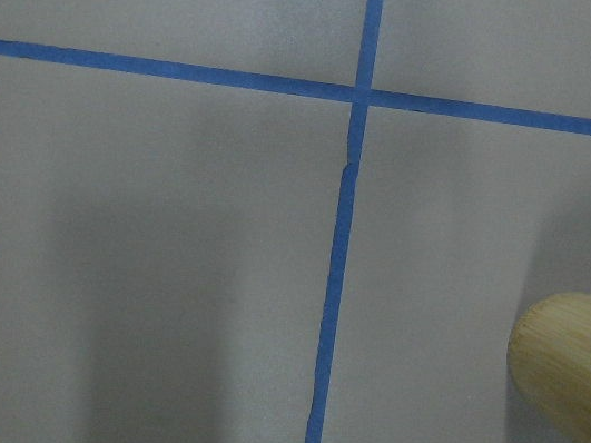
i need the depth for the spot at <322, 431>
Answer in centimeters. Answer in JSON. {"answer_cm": 33}
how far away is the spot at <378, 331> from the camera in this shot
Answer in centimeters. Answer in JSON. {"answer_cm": 33}
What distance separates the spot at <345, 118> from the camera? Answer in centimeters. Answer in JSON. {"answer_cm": 32}
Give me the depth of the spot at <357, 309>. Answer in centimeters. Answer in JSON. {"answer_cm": 33}
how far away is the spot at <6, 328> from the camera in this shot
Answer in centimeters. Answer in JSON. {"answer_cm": 32}
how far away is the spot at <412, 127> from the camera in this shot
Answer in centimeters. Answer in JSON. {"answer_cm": 32}
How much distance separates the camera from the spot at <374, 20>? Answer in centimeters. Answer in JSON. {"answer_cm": 32}
